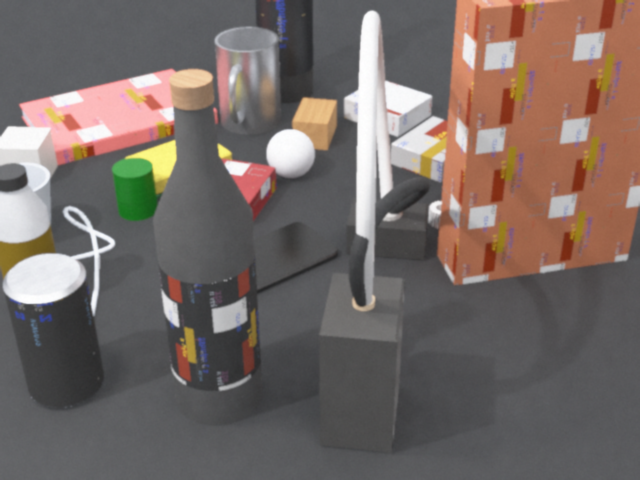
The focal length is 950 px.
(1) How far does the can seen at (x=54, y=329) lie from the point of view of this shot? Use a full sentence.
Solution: The camera is separated from the can seen at (x=54, y=329) by 76.9 cm.
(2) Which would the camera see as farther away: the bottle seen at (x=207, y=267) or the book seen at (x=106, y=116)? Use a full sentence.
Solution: From the camera's viewpoint, the farther of the bottle seen at (x=207, y=267) and the book seen at (x=106, y=116) is the book.
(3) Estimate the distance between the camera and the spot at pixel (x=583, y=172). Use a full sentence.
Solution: Along the camera's viewing axis, the spot at pixel (x=583, y=172) is 91.8 cm out.
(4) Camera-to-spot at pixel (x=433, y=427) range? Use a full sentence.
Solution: Measured from the camera, the spot at pixel (x=433, y=427) is 80.0 cm away.
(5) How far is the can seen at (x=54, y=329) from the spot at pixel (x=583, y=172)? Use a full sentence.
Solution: The can seen at (x=54, y=329) and the spot at pixel (x=583, y=172) sit about 51.1 cm from each other.
